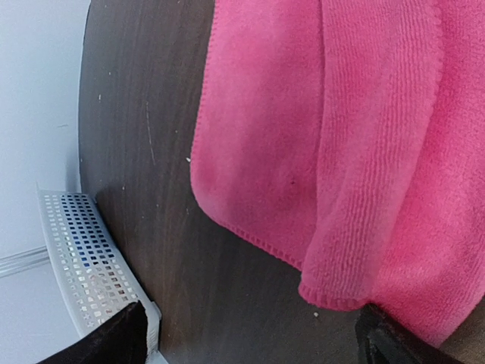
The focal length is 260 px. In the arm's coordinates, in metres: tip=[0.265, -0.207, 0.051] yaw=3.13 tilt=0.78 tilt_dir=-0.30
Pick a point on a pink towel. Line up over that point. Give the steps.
Pink towel: pixel (339, 149)
Going straight down, the gripper lands at: (307, 281)
Gap right in the picture ≈ 0.015 m
Gap up in the picture ≈ 0.067 m
Picture right, in the arm's axes = (cos(yaw), sin(yaw)) = (cos(3.13), sin(3.13)) = (-1.000, 0.012)
Picture up, in the arm's axes = (-sin(yaw), cos(yaw)) = (-0.012, -1.000)
Move = gap right × picture right + gap up × picture up = 0.015 × (-1.000, 0.012) + 0.067 × (-0.012, -1.000) = (-0.016, -0.067) m
New position = tip + move = (0.265, -0.207) + (-0.016, -0.067) = (0.249, -0.274) m
Length of the move = √((-0.016)² + (-0.067)²) = 0.069 m
Already lined up (within 0.02 m)? 0.069 ≥ 0.02, so no
